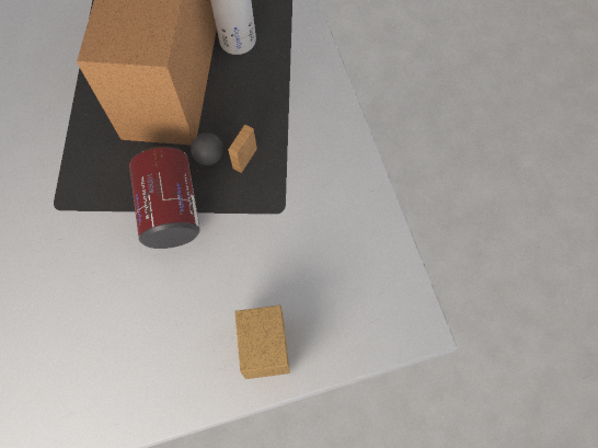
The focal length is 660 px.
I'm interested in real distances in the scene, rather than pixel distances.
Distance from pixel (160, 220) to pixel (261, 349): 19 centimeters
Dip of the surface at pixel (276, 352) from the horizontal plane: 0 deg
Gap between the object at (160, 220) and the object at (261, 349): 11 centimeters
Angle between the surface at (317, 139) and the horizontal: 0 deg
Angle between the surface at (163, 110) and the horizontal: 90 deg
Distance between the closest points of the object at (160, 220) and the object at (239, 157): 5 centimeters
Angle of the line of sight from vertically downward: 20 deg
